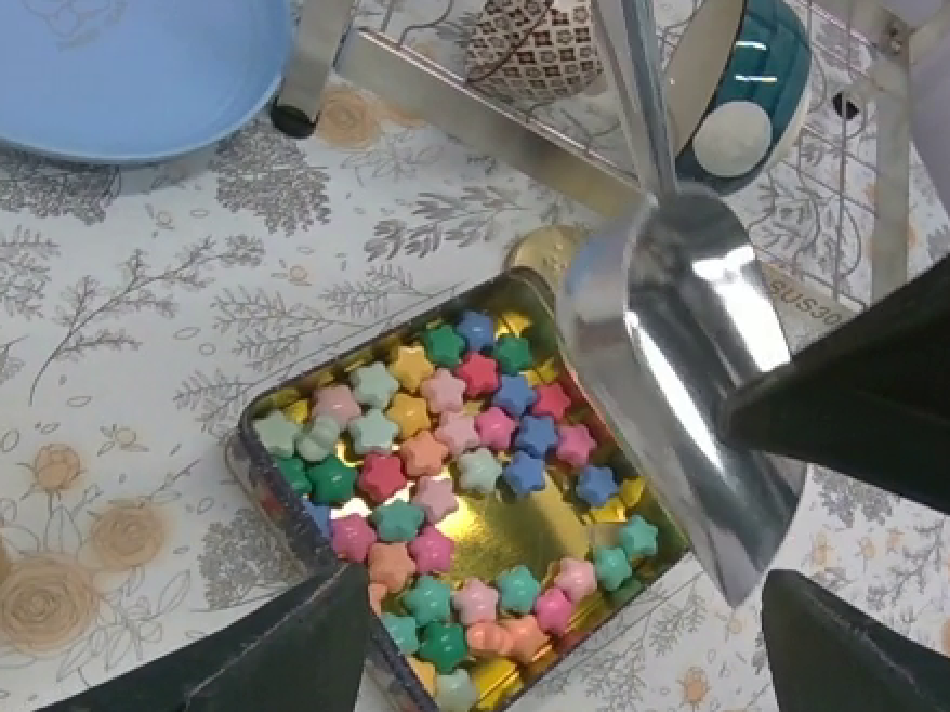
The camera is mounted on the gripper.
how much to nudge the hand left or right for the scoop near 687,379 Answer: right 2.9 centimeters
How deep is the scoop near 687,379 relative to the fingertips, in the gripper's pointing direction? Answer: 6.8 centimeters
